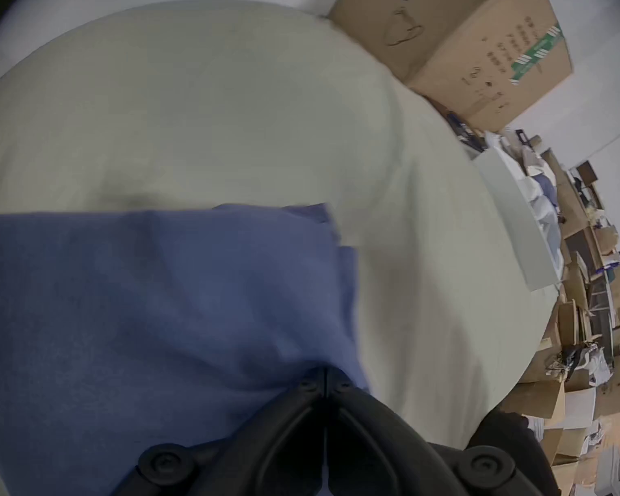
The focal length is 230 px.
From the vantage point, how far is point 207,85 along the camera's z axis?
0.180m

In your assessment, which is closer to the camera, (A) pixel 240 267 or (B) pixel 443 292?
(A) pixel 240 267

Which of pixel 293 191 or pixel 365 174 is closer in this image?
pixel 293 191

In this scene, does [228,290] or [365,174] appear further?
[365,174]

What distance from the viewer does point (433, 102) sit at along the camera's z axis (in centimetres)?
45.3

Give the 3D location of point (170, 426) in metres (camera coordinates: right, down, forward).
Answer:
(-0.065, 0.077, 0.070)

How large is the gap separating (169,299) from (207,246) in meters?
0.031

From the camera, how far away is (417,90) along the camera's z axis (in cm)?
42.9

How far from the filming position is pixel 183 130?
0.148 metres

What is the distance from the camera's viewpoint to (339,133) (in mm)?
210

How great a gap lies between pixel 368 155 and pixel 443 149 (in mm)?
201

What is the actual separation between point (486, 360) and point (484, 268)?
10.9 centimetres

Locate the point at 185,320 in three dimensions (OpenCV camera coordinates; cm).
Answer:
(-5.6, 3.1, 9.0)

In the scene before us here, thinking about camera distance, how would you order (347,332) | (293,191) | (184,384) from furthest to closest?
(293,191) > (347,332) > (184,384)

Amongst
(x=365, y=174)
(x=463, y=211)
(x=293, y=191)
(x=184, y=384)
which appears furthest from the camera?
(x=463, y=211)

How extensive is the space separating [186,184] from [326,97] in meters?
0.198

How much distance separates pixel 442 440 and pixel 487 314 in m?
0.145

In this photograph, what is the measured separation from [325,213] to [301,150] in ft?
0.207

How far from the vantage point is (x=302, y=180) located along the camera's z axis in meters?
0.165

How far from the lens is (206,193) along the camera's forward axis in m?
0.133

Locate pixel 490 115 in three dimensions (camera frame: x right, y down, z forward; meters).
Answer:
(0.569, -0.454, 0.518)

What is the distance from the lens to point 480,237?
0.246 m

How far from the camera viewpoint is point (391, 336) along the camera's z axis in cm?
14.2
